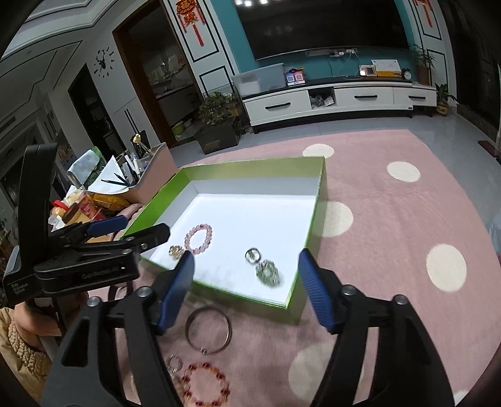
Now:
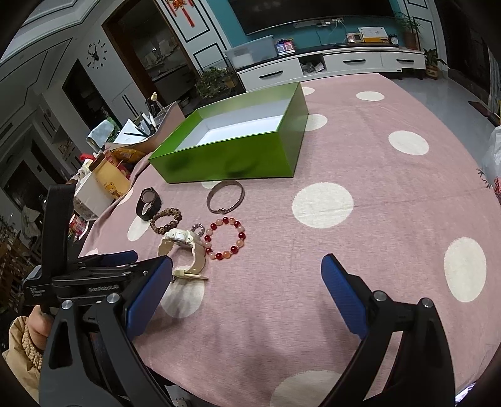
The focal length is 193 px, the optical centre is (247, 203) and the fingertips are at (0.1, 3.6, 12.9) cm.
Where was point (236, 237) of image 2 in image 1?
[218, 391]
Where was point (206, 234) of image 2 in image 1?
[184, 374]
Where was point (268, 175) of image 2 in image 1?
[265, 317]
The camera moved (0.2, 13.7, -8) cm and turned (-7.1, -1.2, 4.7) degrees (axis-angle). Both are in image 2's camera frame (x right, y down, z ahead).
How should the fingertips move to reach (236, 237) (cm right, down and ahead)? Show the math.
In image 1: (218, 391)
Lens distortion: too large to triangulate
Depth ≈ 23.1 cm
Right of the camera = (x - centre x) · depth / focal length = (236 - 247) · 23.1 / 193 = -1.3 cm
Down from the camera = (y - centre y) · depth / focal length = (237 - 203) · 23.1 / 193 = 4.1 cm
Offset = (right, down, depth) - fingertips = (-1.3, 4.1, 23.1) - (0.1, 3.6, 12.9) = (-1.4, 0.5, 10.2) cm
Would closing now pinch that exact spot? no
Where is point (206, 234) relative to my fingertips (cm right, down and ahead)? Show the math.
In image 1: (184, 374)
Lens distortion: too large to triangulate
Depth ≈ 25.3 cm
Right of the camera ≈ -5.5 cm
Down from the camera ≈ 4.2 cm
Offset = (right, down, depth) - fingertips = (-5.5, 4.2, 25.3) - (0.1, 3.6, 12.9) = (-5.6, 0.6, 12.4) cm
Would closing now pinch that exact spot? no
